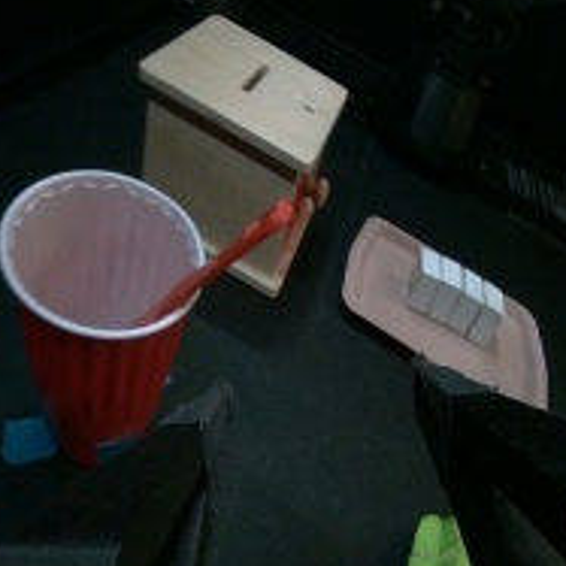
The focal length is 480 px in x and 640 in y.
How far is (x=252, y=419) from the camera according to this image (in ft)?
1.173

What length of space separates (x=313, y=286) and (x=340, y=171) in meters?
0.205

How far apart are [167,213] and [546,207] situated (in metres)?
0.667

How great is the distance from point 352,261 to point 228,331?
163 millimetres

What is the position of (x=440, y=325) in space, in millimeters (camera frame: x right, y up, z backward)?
(174, -35, -514)

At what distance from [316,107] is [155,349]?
0.877 ft

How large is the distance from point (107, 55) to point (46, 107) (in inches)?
5.40

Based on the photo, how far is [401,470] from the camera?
0.371 metres

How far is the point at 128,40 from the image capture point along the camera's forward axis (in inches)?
26.75

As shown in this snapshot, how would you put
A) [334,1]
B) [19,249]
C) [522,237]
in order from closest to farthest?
1. [19,249]
2. [522,237]
3. [334,1]

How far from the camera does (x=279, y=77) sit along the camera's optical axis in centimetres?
46.9

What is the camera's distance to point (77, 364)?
0.236 meters

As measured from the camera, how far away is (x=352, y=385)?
411 millimetres

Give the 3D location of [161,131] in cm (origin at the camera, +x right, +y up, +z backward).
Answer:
(-10.4, 9.8, -42.4)

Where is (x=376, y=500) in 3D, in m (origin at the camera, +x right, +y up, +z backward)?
(0.070, -0.123, -0.346)

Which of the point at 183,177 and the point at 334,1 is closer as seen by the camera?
the point at 183,177

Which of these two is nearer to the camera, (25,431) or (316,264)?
(25,431)

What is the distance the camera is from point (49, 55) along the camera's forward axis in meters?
0.549

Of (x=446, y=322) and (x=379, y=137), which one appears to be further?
(x=379, y=137)

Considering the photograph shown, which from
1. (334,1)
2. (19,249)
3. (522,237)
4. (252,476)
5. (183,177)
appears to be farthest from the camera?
(334,1)

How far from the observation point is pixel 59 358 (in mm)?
237

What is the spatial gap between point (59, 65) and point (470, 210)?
555 millimetres

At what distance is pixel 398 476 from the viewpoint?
36.6 centimetres
